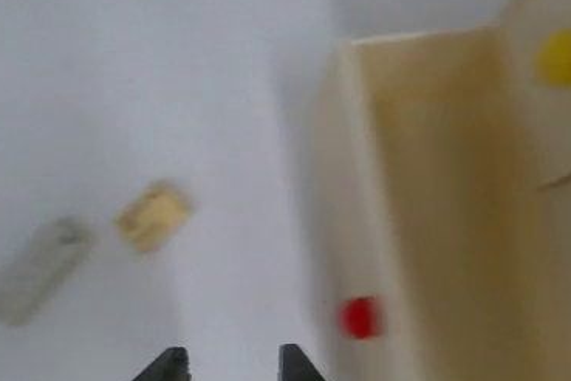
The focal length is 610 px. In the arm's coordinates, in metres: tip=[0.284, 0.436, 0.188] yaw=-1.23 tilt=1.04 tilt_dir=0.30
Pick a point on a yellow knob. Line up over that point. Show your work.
Yellow knob: pixel (570, 51)
Where the gripper would land: (222, 370)
Error right in the picture ≈ 0.113 m
Error up in the picture ≈ 0.101 m
Picture right, in the arm's axes = (cos(yaw), sin(yaw)) = (cos(-1.23), sin(-1.23)) = (0.334, -0.942)
Picture up, in the arm's axes = (-sin(yaw), cos(yaw)) = (0.942, 0.334)
Move = error right · picture right + error up · picture up = 0.113 · (0.334, -0.942) + 0.101 · (0.942, 0.334) = (0.133, -0.073) m
New position = tip + move = (0.284, 0.436) + (0.133, -0.073) = (0.417, 0.363) m
Length of the move = √(0.133² + (-0.073)²) = 0.152 m
Lined up before the move (within 0.02 m)? 0.152 ≥ 0.02, so no
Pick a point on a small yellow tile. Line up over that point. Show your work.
Small yellow tile: pixel (161, 209)
Where the gripper would land: (222, 370)
Error right in the picture ≈ -0.030 m
Error up in the picture ≈ 0.078 m
Picture right, in the arm's axes = (cos(yaw), sin(yaw)) = (cos(-1.23), sin(-1.23)) = (0.334, -0.942)
Picture up, in the arm's axes = (-sin(yaw), cos(yaw)) = (0.942, 0.334)
Move = error right · picture right + error up · picture up = -0.030 · (0.334, -0.942) + 0.078 · (0.942, 0.334) = (0.063, 0.054) m
New position = tip + move = (0.284, 0.436) + (0.063, 0.054) = (0.347, 0.490) m
Length of the move = √(0.063² + 0.054²) = 0.083 m
Lined up before the move (within 0.02 m)? 0.083 ≥ 0.02, so no
